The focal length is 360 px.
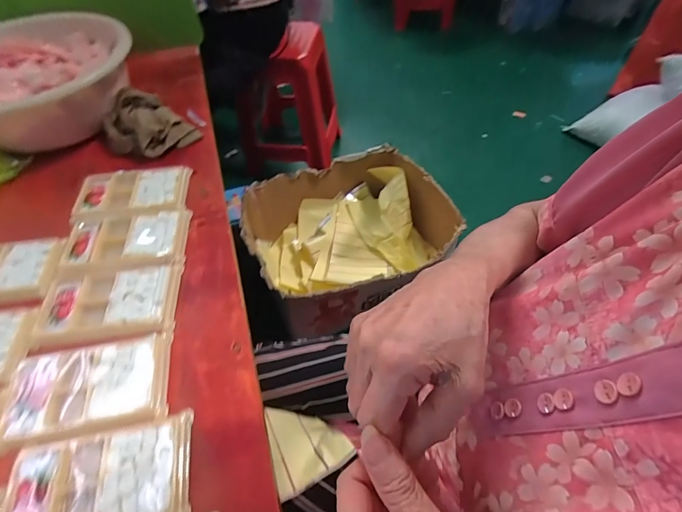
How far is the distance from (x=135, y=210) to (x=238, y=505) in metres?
0.341

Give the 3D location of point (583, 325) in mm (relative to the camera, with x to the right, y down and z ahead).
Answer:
(160, 46, 238)

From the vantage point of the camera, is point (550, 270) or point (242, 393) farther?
point (242, 393)

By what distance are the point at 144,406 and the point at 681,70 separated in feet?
6.239

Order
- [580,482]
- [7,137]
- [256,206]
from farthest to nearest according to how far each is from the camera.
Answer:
1. [256,206]
2. [7,137]
3. [580,482]

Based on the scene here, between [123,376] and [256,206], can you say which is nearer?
[123,376]

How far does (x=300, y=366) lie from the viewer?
0.522 meters

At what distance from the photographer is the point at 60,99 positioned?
1.506ft

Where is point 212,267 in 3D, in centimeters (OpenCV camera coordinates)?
(-14.4, 1.3, 40.4)

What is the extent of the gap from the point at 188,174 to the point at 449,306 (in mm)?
400

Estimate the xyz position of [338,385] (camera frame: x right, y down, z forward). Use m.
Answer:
(-0.004, 0.177, 0.495)

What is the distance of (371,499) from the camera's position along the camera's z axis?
204 millimetres

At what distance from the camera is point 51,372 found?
0.332 metres

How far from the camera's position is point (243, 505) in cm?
27.6

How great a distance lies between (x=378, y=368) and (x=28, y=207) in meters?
0.564

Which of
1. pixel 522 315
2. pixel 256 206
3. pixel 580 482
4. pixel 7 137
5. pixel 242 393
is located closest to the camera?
pixel 580 482

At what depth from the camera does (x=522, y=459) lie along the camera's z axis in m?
0.235

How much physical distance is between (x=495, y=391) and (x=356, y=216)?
952mm

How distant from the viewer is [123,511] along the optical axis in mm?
264

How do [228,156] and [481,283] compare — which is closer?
[481,283]

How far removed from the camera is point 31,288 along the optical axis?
38.9cm

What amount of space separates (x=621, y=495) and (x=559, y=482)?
3.1 centimetres

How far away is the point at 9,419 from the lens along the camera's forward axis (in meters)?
0.311
